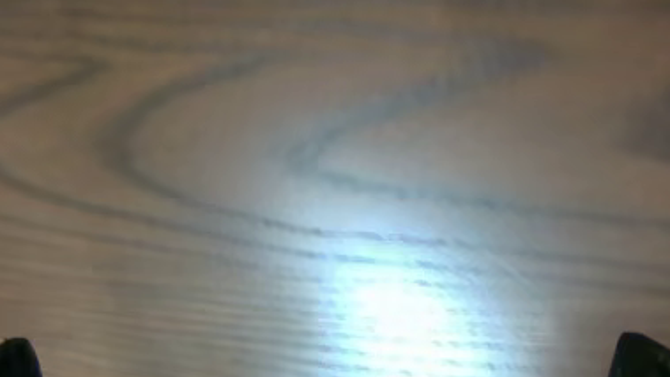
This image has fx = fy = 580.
I need to know: is the spot at pixel [200, 342] over 20 inches from the camera? Write 1 for yes and 0 for no. 0
How far away from the viewer does the spot at pixel [290, 45] sit? Around 9.6 inches
Compare the depth of the spot at pixel [142, 94] and the spot at pixel [419, 9]; which is closer to the camera? The spot at pixel [419, 9]
i need the depth for the spot at pixel [82, 0] Around 10.3 inches
What's the camera depth reading for the spot at pixel [488, 206]? Around 9.4 inches
Need depth of the spot at pixel [624, 241] from the camera. Around 9.0 inches
I want to know how far the spot at pixel [488, 206] is from the spot at pixel [624, 241]. Around 2.1 inches
